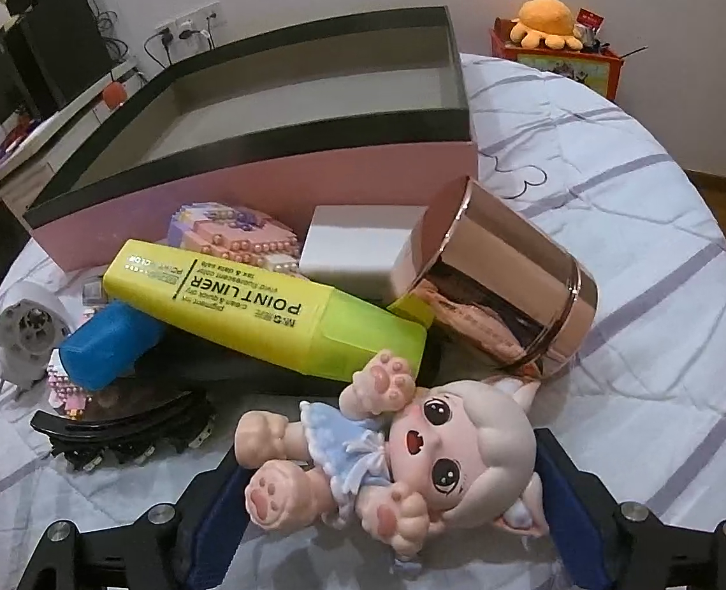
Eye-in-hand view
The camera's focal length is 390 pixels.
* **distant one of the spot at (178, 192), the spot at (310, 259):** the spot at (178, 192)
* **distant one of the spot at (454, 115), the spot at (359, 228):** the spot at (359, 228)
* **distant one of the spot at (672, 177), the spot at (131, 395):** the spot at (672, 177)
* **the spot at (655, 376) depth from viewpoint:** 4.2 in
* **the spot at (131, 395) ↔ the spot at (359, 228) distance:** 4.5 in
